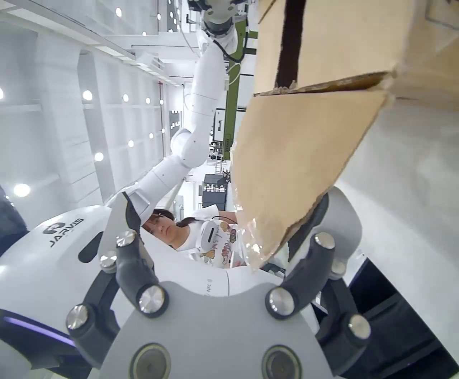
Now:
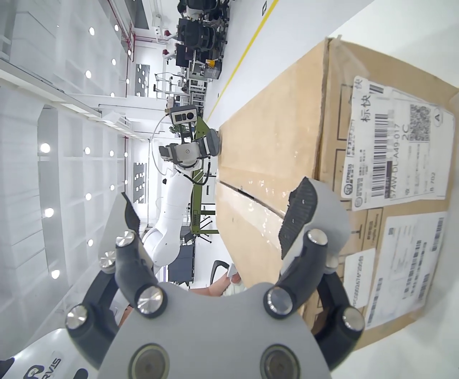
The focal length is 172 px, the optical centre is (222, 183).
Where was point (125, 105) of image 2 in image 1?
[157, 44]
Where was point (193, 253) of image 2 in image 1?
[225, 198]
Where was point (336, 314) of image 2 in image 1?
on the gripper
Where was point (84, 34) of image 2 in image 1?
out of view
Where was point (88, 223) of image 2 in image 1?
[133, 167]
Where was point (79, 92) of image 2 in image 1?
[111, 34]
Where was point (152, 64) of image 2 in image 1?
out of view
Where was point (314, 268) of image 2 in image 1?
on the gripper
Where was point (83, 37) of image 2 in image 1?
out of view
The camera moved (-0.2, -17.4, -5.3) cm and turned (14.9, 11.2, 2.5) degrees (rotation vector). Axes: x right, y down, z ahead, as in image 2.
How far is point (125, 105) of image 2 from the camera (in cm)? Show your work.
In image 1: (157, 44)
Lens distortion: too large to triangulate
Depth ≈ 515.2 cm
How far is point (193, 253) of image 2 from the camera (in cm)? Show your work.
In image 1: (225, 198)
Lens distortion: small
Without the rotation = (225, 198) rotated by (-14.9, -11.2, -2.5) degrees = (192, 247)
Parallax in y = 247 − 253 = -6 px, too small to triangulate
Depth ≈ 524.6 cm
